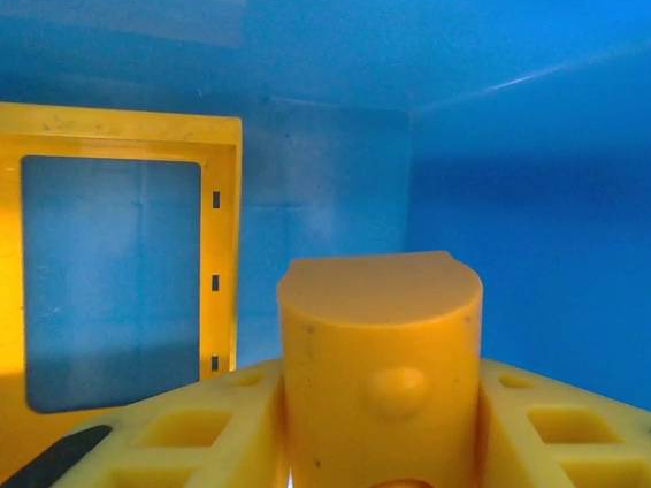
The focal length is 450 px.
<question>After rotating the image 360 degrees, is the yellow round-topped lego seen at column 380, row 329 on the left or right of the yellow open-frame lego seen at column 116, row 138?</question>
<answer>Right.</answer>
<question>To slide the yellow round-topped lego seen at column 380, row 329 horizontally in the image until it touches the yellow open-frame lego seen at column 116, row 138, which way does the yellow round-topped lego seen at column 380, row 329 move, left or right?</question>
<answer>Left.</answer>
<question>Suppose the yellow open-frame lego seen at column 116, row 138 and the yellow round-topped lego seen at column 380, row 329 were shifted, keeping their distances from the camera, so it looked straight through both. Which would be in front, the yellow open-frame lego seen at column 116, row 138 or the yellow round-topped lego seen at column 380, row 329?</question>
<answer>The yellow round-topped lego.</answer>
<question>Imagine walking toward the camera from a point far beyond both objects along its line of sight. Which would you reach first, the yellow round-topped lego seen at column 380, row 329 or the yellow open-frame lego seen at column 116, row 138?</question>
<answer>The yellow open-frame lego.</answer>
